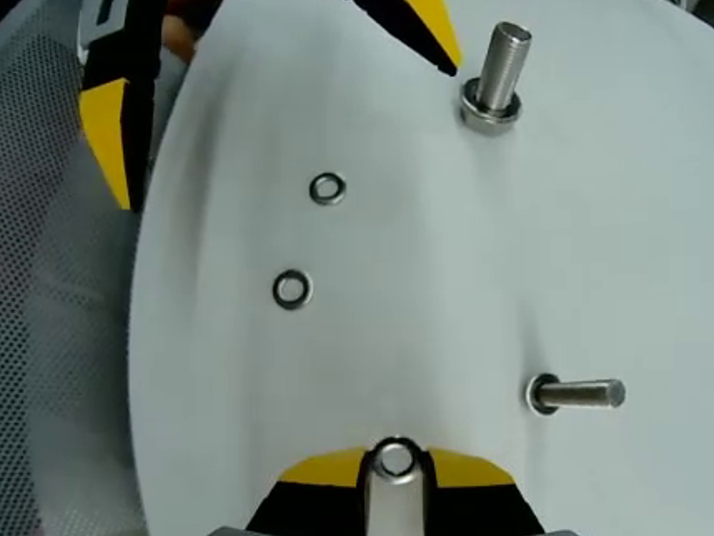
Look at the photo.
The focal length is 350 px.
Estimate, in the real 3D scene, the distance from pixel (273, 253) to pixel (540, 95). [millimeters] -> From pixel (273, 253) to pixel (540, 95) it is 198 millimeters.
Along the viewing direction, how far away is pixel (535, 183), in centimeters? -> Pixel (535, 183) is at a depth of 17.3 centimeters.
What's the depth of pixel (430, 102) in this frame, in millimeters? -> The distance between the lens and pixel (430, 102) is 196 millimeters.
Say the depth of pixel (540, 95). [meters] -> The range from the camera to pixel (540, 95) is 0.195 meters.
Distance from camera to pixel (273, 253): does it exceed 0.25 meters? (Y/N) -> N
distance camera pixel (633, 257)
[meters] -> Pixel (633, 257) has a depth from the camera of 0.155 meters.
